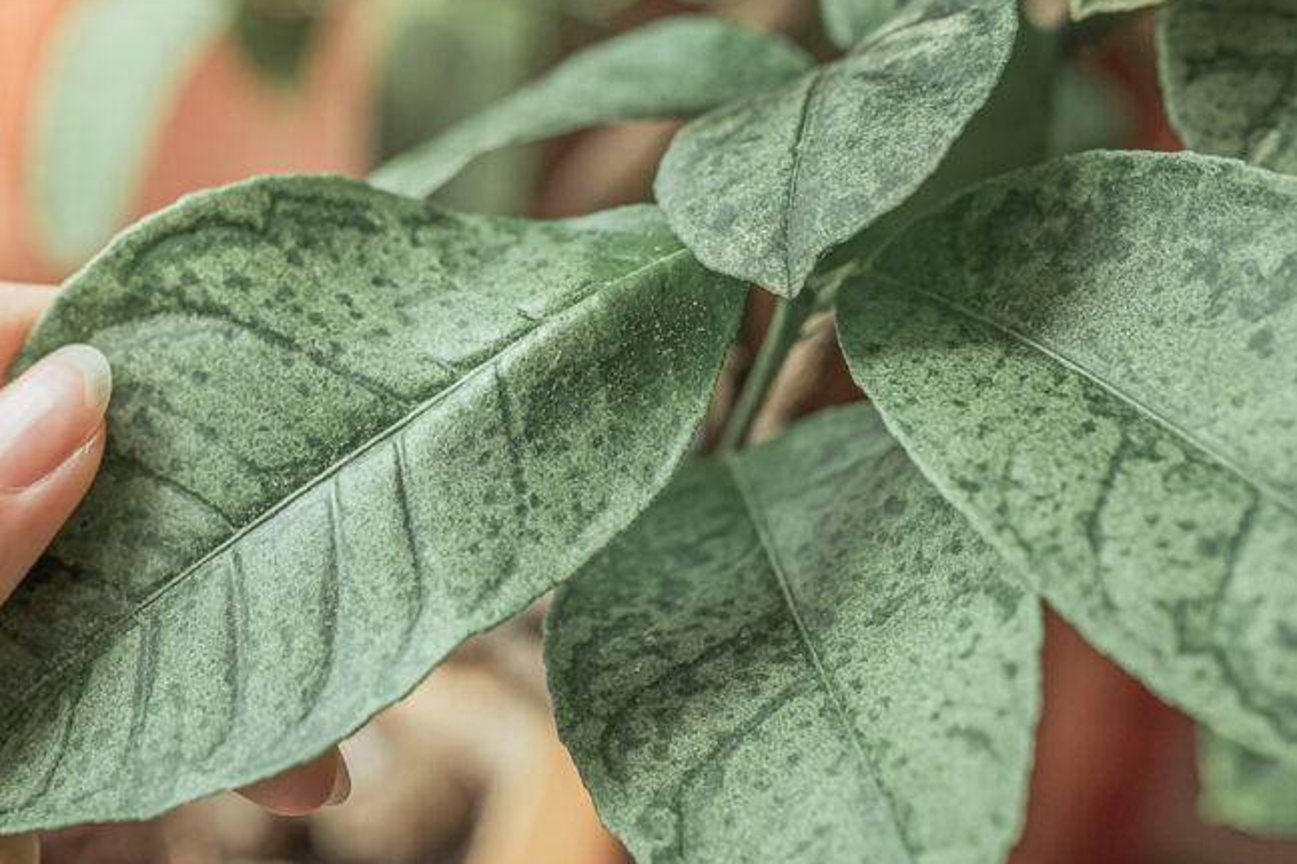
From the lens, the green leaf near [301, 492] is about 5.1 inches away.
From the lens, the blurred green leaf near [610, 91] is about 6.2 inches away.
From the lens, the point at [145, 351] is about 5.3 inches away.
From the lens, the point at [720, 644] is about 5.1 inches away.
